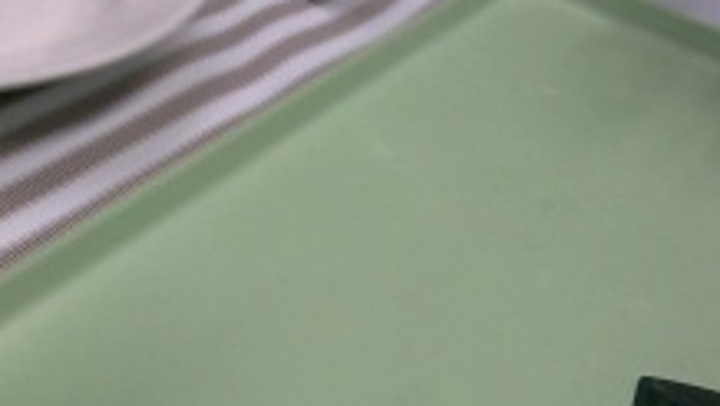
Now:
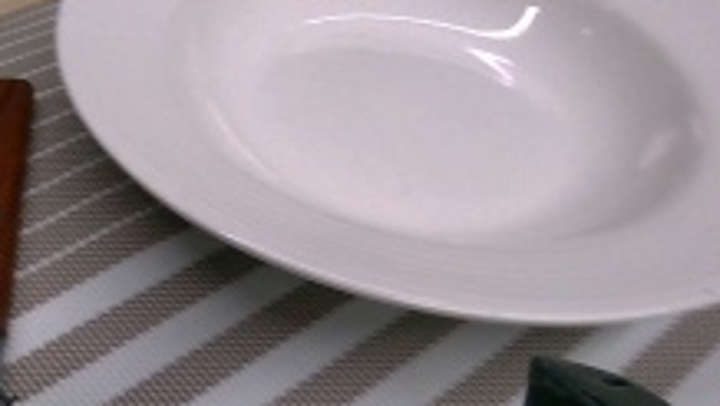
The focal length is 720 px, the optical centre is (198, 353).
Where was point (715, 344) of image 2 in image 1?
[134, 143]
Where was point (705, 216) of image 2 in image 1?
[94, 40]
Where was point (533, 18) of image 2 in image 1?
out of view
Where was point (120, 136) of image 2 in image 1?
out of view
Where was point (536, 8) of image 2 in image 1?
out of view
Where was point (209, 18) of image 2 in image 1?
out of view
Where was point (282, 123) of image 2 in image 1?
out of view
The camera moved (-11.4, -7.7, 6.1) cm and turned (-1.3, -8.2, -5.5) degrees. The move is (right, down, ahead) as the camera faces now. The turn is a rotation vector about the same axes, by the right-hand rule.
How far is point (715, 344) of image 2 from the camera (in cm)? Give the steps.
Match in image 1: (134, 143)
Lens distortion: small
Without the rotation = (134, 143) rotated by (1.3, 8.2, 5.5) degrees = (258, 125)
Parallax in x = 258 − 715 = -457 px
Pixels from centre = 258 − 198 = 60 px
Depth = (focal length × move right − pixels from centre × move ahead) / parallax = (720 × (-11.4) − 60 × 6.1) / (-457) = (-8208 − 366) / (-457) = -8574 / (-457) = 18.8 cm
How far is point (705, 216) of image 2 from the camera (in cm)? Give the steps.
Match in image 1: (94, 40)
Lens distortion: small
Without the rotation = (94, 40) rotated by (1.3, 8.2, 5.5) degrees = (228, 19)
Parallax in x = 228 − 705 = -477 px
Pixels from centre = 228 − 198 = 30 px
Depth = (focal length × move right − pixels from centre × move ahead) / parallax = (720 × (-11.4) − 30 × 6.1) / (-477) = (-8208 − 183) / (-477) = -8391 / (-477) = 17.6 cm
